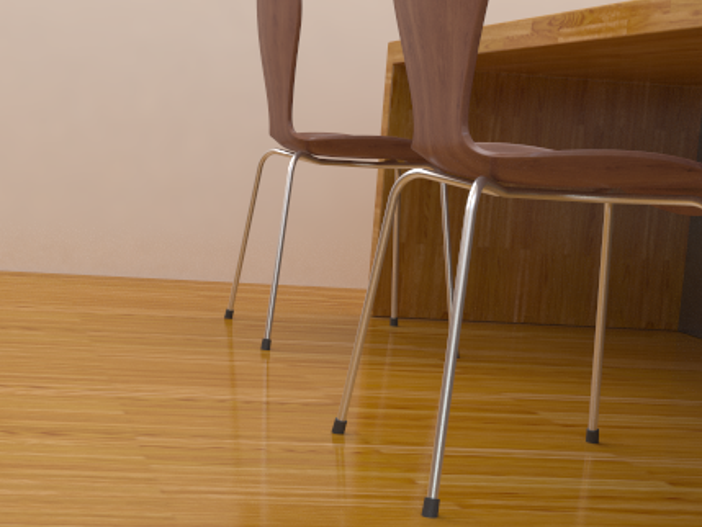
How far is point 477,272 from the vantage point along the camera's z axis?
331 cm

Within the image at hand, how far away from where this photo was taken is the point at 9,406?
6.38 feet

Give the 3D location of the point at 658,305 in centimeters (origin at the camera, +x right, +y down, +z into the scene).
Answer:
(70, 10, 343)

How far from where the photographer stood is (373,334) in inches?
117

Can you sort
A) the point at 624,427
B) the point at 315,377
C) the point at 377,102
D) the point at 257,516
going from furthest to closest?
the point at 377,102, the point at 315,377, the point at 624,427, the point at 257,516

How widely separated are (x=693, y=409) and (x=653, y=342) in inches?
32.4

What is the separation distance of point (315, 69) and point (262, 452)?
2098mm

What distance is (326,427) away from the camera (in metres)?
1.99

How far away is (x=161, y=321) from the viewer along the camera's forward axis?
2.92m

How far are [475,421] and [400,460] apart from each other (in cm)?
33

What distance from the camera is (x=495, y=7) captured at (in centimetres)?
387

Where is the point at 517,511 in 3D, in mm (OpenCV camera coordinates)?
(182, 274, 1624)

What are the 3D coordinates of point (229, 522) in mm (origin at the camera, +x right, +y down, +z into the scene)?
(-122, 264, 1464)

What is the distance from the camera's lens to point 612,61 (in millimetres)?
2673

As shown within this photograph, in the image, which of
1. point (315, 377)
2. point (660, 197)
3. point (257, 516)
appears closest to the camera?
point (257, 516)

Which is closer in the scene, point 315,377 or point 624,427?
point 624,427

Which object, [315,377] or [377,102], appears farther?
[377,102]

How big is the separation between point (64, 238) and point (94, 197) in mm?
129

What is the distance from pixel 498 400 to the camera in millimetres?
2329

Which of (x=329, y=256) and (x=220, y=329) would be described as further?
(x=329, y=256)

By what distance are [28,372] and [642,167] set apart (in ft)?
3.43

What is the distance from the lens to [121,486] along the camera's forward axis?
1.57 m

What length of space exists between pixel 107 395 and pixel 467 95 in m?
0.76
